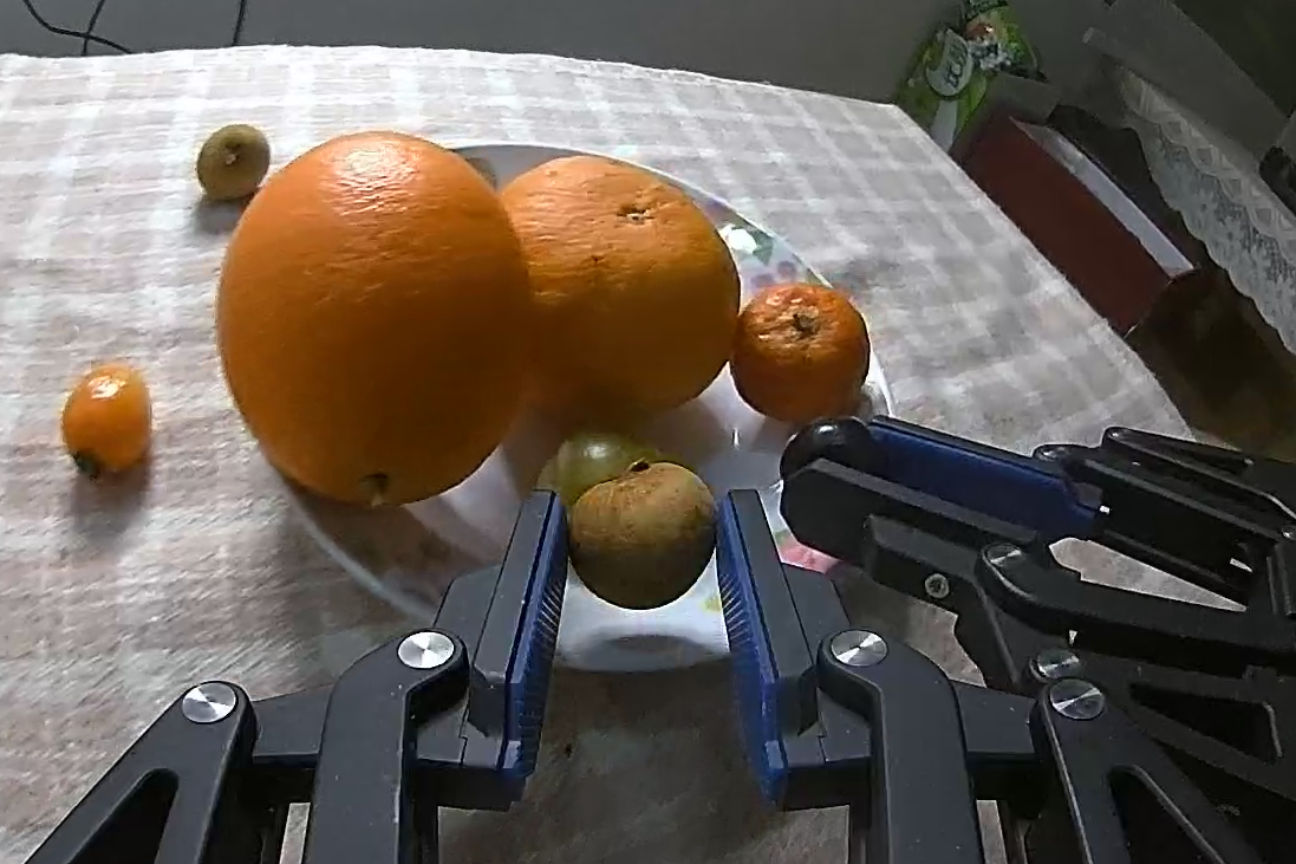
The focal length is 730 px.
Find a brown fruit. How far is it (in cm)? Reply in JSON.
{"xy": [639, 528], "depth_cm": 11.7}
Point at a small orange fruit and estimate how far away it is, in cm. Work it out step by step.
Pixel: (803, 352)
Endpoints: (785, 421), (817, 285)
Apparent span = √((817 − 785)² + (421 − 285)²) = 140 px
Physical span ≈ 3.8 cm
Depth = focal length × physical span / apparent span = 730 × 3.8 / 140 = 19.8 cm
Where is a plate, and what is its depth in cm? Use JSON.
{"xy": [409, 550], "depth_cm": 13.9}
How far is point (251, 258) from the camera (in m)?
0.114
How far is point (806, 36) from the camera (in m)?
0.788
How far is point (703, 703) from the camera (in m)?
0.157
